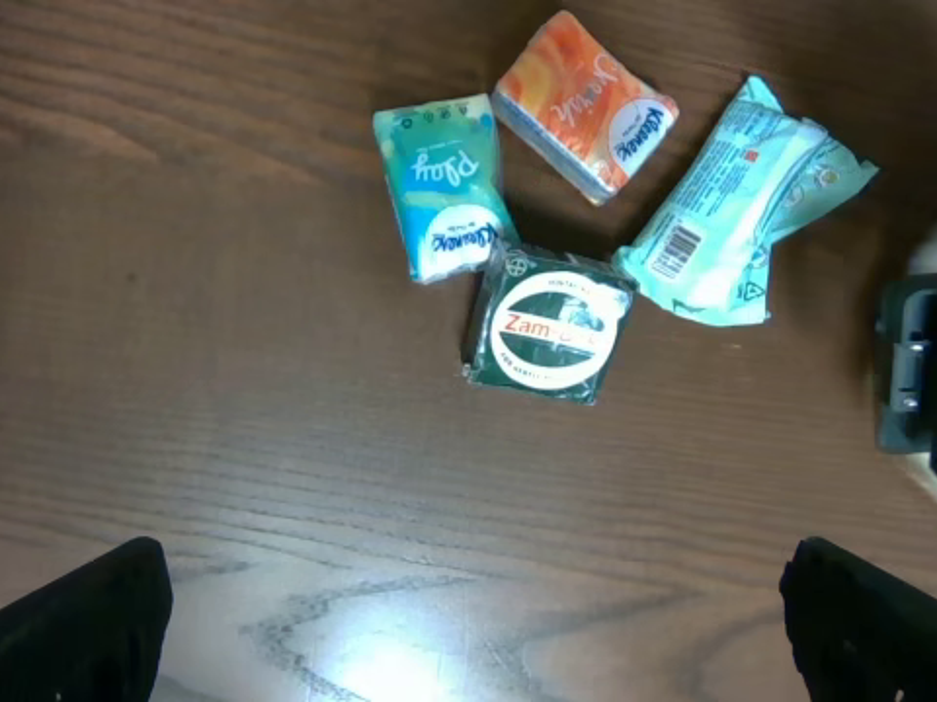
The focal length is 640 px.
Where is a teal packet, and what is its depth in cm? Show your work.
Pixel: (440, 135)
Endpoints: (429, 103), (470, 270)
Span in pixels = √((470 − 429)² + (270 − 103)²) = 172 px
Real span ≈ 7.4 cm
Depth = focal length × real span / span in pixels = 640 × 7.4 / 172 = 27.5 cm
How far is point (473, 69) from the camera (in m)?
0.309
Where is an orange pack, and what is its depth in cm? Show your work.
Pixel: (574, 104)
Endpoints: (520, 56), (645, 161)
Span in pixels = √((645 − 520)² + (161 − 56)²) = 163 px
Real span ≈ 7.4 cm
Depth = focal length × real span / span in pixels = 640 × 7.4 / 163 = 29.1 cm
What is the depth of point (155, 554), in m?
0.096
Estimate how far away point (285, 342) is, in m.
0.298
